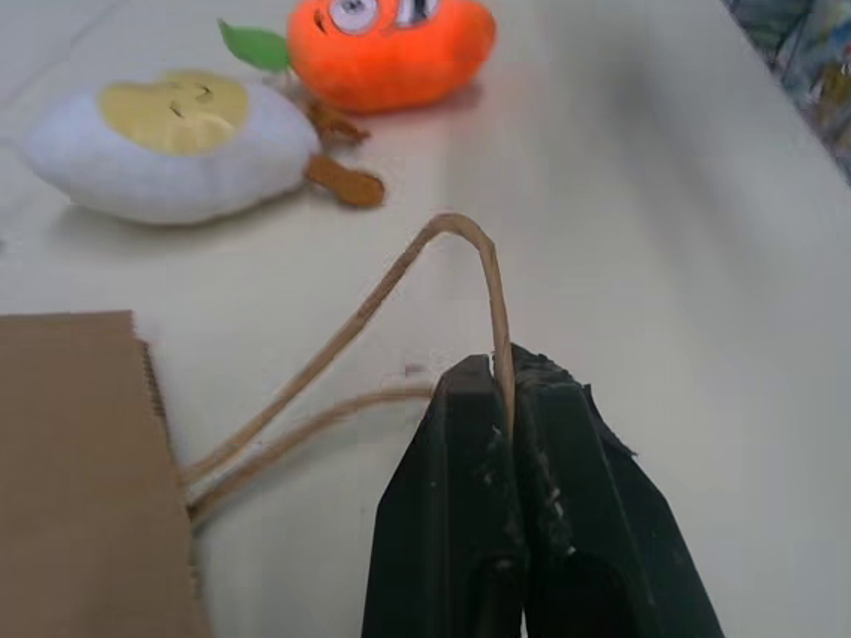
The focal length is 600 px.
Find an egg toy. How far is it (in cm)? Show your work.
Pixel: (186, 148)
Opposite edges: (27, 161), (359, 130)
Size in pixels = sqrt((359 - 27)^2 + (161 - 130)^2) = 333 px
True size: about 12.1 cm
Distance = focal length * true size / size in pixels = 600 * 12.1 / 333 = 21.8 cm
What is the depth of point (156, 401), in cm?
15.9
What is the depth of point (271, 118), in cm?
21.4
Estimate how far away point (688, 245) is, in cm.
20.7
